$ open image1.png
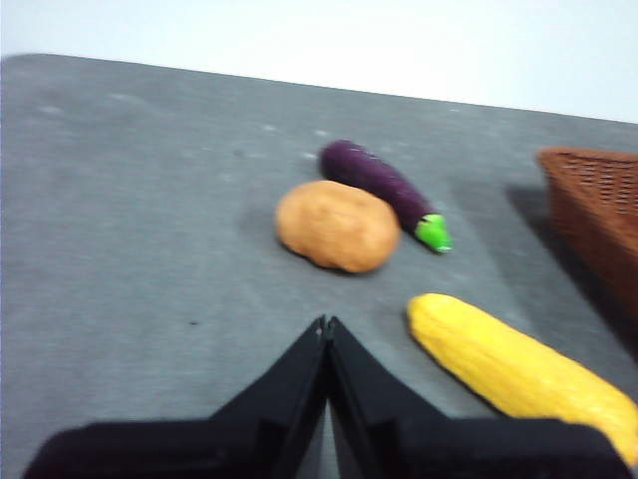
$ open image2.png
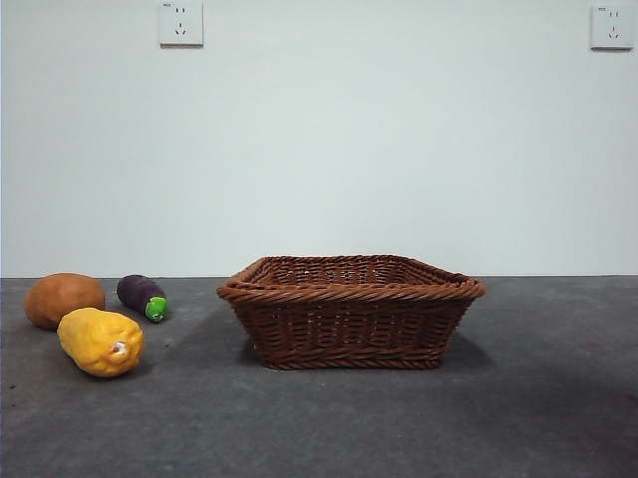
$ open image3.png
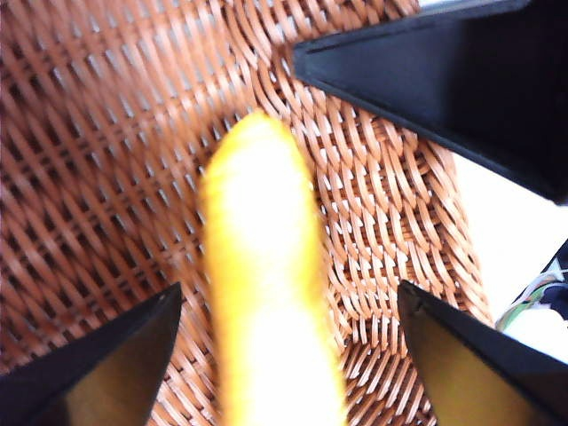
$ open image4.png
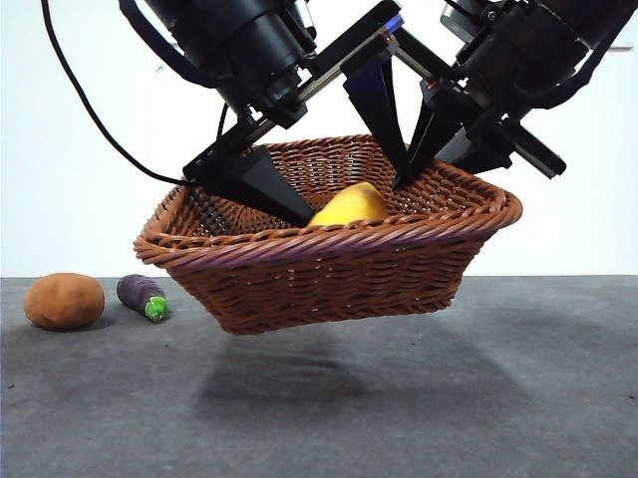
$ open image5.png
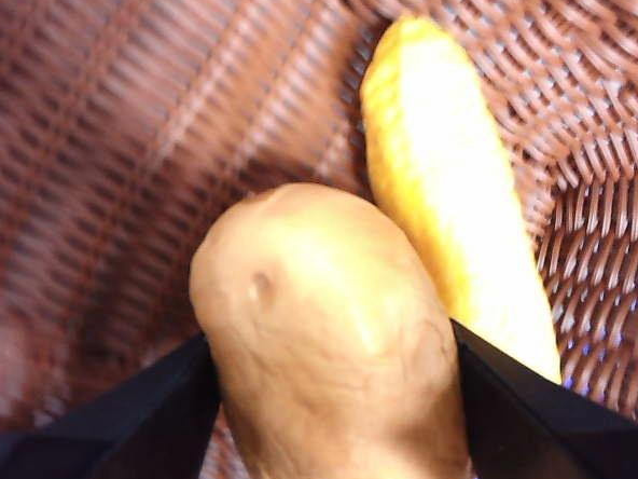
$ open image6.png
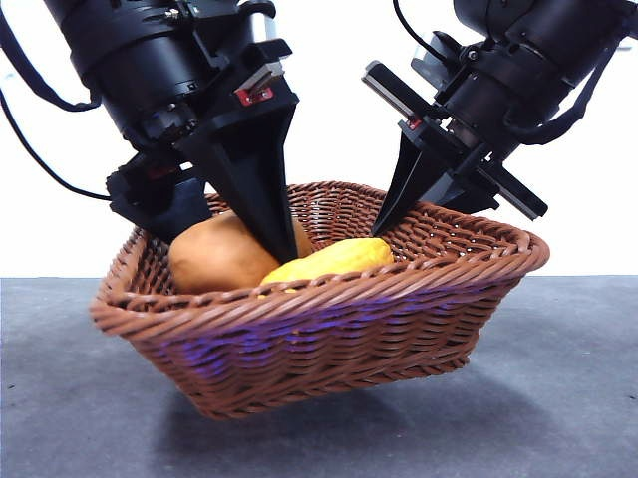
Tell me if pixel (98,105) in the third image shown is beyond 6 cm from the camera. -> yes
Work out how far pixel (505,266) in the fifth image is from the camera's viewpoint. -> around 14.3 cm
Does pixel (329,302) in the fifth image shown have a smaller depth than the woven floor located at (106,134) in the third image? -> yes
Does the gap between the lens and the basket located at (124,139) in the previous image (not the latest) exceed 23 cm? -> no
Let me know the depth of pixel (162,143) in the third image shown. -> around 12.9 cm
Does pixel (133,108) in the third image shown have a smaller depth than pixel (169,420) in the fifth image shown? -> no
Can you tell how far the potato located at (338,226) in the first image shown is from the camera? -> around 30.4 cm
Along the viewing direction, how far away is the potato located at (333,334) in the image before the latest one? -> around 8.9 cm
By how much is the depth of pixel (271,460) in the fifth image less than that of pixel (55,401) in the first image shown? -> 12.2 cm
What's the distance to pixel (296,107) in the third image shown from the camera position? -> around 14.7 cm
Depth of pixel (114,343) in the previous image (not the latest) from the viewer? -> around 15.3 cm
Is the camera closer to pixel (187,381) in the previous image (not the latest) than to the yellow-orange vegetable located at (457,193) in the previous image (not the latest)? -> yes
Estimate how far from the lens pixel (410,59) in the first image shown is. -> around 69.4 cm
